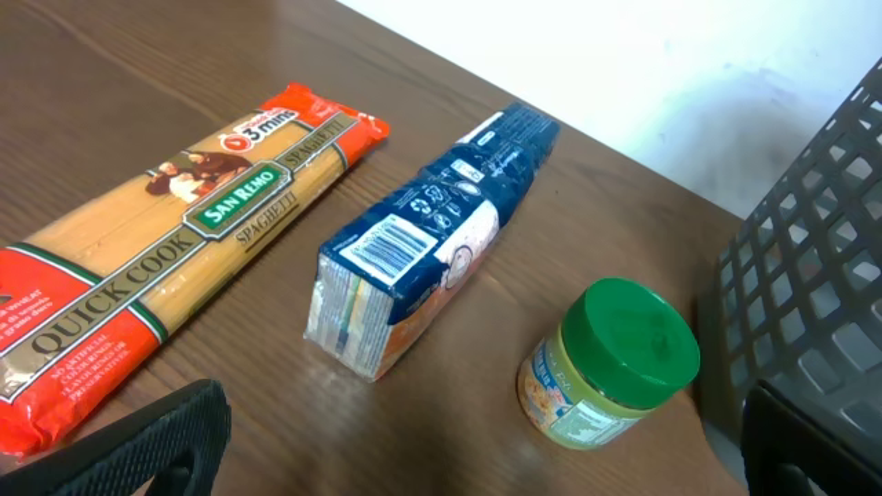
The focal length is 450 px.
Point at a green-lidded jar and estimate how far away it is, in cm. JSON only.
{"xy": [601, 372], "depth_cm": 21.6}
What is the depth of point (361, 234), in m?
0.225
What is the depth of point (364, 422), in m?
0.234
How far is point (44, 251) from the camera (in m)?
0.211
